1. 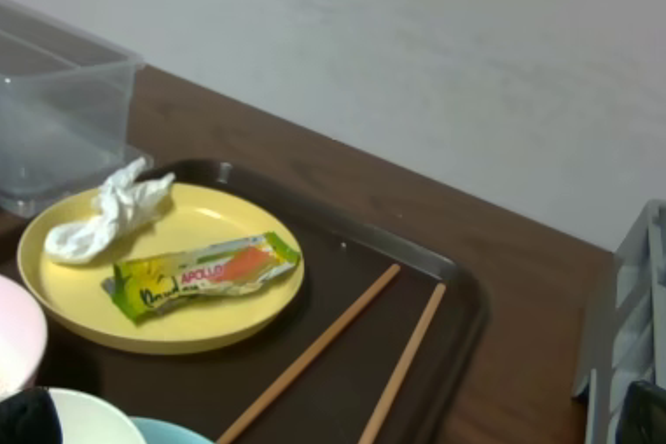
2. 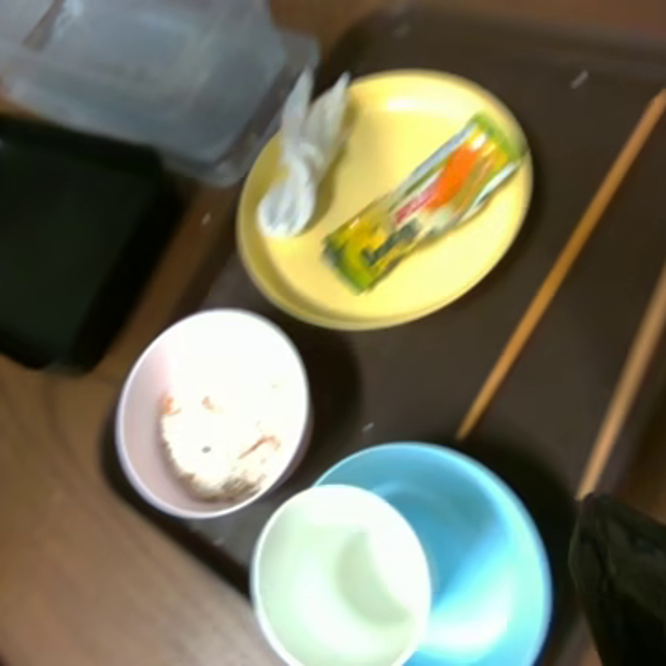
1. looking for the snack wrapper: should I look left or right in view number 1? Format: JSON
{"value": "left"}
